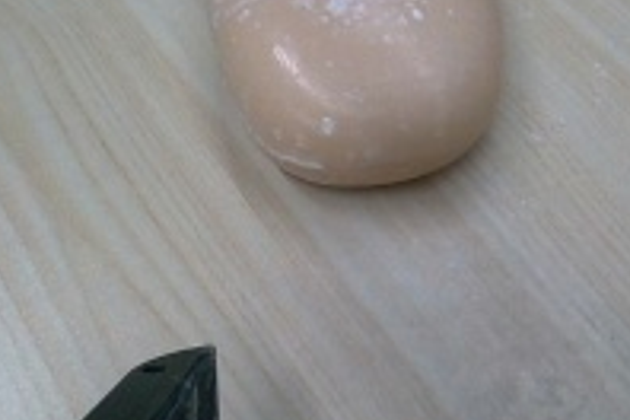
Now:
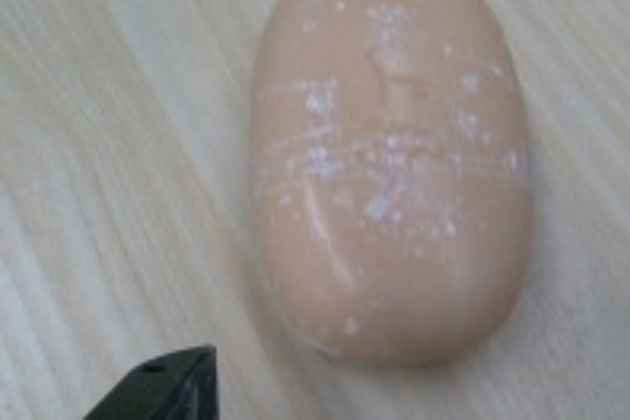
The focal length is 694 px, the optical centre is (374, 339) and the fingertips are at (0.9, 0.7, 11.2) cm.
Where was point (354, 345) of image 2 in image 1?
[334, 146]
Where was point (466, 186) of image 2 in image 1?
out of view
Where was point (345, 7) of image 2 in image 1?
out of view
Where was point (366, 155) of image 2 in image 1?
out of view
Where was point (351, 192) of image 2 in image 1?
out of view
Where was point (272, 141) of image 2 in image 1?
out of view
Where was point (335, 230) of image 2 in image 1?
[299, 31]
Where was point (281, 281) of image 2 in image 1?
[250, 97]
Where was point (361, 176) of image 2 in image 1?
out of view
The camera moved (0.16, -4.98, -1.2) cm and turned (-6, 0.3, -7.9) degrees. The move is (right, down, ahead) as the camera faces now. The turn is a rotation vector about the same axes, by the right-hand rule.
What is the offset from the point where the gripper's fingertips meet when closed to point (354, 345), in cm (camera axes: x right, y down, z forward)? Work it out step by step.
Match in image 1: (334, 146)
Lens distortion: small
Without the rotation = (334, 146) rotated by (6, -0.3, 7.9) degrees = (362, 61)
Parallax in y = 61 - 345 = -284 px
Pixels from centre = 61 - 339 = -278 px
Depth = (focal length · move down - pixels from centre · move ahead) / parallax = (694 · (-4.98) - (-278) · (-1.2)) / (-284) = (-3456.12 - 333.6) / (-284) = -3789.72 / (-284) = 13.3 cm
Right of the camera = (x - centre x) · depth / focal length = (354 - 374) · 13.3 / 694 = -0.4 cm
Down from the camera = (y - centre y) · depth / focal length = (345 - 339) · 13.3 / 694 = 0.1 cm
From the fingertips = (right, down, depth) - fingertips = (-0.4, 0.1, 13.3) - (0.9, 0.7, 11.2) = (-1.3, -0.6, 2.1) cm
Would closing now pinch that exact spot? no
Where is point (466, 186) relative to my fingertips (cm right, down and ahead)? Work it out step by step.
Match in image 1: out of view, so can't triangulate
Depth ≈ 13.4 cm
Right of the camera = (x - centre x) · depth / focal length = (466 - 374) · 13.4 / 694 = 1.8 cm
Down from the camera = (y - centre y) · depth / focal length = (186 - 339) · 13.4 / 694 = -3.0 cm
From the fingertips = (right, down, depth) - fingertips = (1.8, -3.0, 13.4) - (0.9, 0.7, 11.2) = (0.9, -3.7, 2.2) cm
Would closing now pinch that exact spot? no
